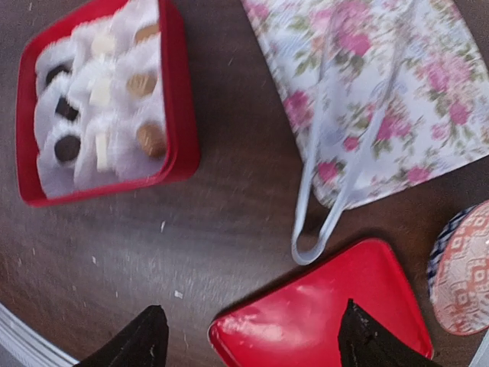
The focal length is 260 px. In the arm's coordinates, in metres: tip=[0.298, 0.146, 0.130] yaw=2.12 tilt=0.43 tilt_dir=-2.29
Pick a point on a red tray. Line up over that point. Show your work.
Red tray: pixel (180, 164)
Going straight down, the gripper lands at: (272, 245)
Gap right in the picture ≈ -0.061 m
Gap up in the picture ≈ 0.068 m
Picture right, in the arm's axes = (cos(yaw), sin(yaw)) = (cos(2.12), sin(2.12)) = (-0.522, 0.853)
Picture up, in the arm's axes = (-sin(yaw), cos(yaw)) = (-0.853, -0.522)
Move = gap right · picture right + gap up · picture up = -0.061 · (-0.522, 0.853) + 0.068 · (-0.853, -0.522) = (-0.026, -0.088) m
New position = tip + move = (0.298, 0.146) + (-0.026, -0.088) = (0.272, 0.058) m
Distance to move = √((-0.026)² + (-0.088)²) = 0.092 m
Lined up before moving (within 0.02 m)? 0.092 ≥ 0.02, so no
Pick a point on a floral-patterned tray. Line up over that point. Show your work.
Floral-patterned tray: pixel (433, 131)
Going straight down, the gripper lands at: (272, 245)
Gap right in the picture ≈ 0.150 m
Gap up in the picture ≈ 0.096 m
Picture right, in the arm's axes = (cos(yaw), sin(yaw)) = (cos(2.12), sin(2.12)) = (-0.522, 0.853)
Picture up, in the arm's axes = (-sin(yaw), cos(yaw)) = (-0.853, -0.522)
Move = gap right · picture right + gap up · picture up = 0.150 · (-0.522, 0.853) + 0.096 · (-0.853, -0.522) = (-0.160, 0.078) m
New position = tip + move = (0.298, 0.146) + (-0.160, 0.078) = (0.138, 0.224) m
Distance to move = √((-0.160)² + 0.078²) = 0.178 m
Lined up before moving (within 0.02 m)? 0.178 ≥ 0.02, so no
